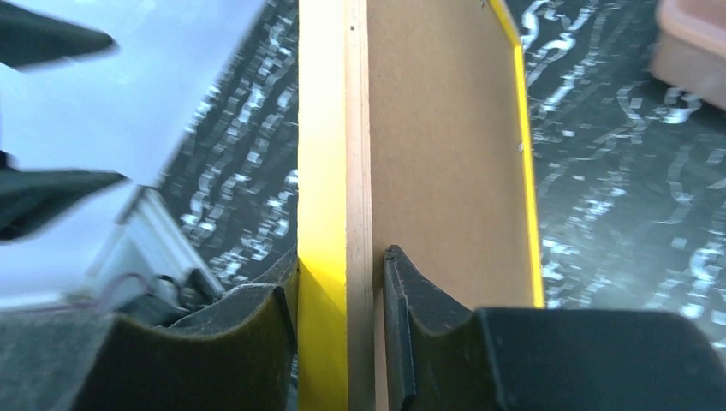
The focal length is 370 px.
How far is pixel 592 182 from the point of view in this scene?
374mm

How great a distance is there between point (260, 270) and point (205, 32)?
37.9cm

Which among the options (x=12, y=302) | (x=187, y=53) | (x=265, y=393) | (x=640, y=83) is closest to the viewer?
(x=265, y=393)

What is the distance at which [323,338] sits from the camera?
11.1cm

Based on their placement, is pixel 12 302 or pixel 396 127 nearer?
pixel 396 127

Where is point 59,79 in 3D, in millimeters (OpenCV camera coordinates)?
(-401, -171, 483)

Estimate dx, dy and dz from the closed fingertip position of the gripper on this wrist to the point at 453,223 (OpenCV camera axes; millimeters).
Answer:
(54, -11, 42)

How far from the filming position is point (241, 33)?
61.8 centimetres

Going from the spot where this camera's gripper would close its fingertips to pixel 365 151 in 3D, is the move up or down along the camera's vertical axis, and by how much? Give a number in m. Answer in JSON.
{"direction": "up", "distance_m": 0.037}

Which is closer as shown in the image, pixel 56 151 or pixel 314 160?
pixel 314 160

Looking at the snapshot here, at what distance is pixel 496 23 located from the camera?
1.085 ft

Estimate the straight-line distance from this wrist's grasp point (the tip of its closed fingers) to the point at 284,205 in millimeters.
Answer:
406

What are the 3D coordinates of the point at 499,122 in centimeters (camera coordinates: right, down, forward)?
(10.7, -6.9, 29.1)

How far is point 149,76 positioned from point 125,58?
4.2 centimetres

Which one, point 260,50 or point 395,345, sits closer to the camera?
point 395,345

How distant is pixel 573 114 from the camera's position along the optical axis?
0.389 m

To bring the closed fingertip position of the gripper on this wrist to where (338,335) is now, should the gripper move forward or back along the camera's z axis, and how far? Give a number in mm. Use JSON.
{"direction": "back", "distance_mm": 40}

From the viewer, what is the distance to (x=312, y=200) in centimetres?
12.0

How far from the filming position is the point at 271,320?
0.085 m

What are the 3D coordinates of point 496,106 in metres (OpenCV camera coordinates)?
(0.104, -0.081, 0.290)

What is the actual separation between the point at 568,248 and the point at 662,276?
80 mm

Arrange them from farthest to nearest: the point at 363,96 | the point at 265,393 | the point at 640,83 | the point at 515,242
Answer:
1. the point at 640,83
2. the point at 515,242
3. the point at 363,96
4. the point at 265,393

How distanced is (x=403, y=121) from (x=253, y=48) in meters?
0.537

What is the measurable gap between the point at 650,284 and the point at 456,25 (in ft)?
0.991

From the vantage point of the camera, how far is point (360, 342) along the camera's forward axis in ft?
0.368

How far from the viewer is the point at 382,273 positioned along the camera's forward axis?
13.0cm

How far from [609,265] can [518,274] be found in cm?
13.8
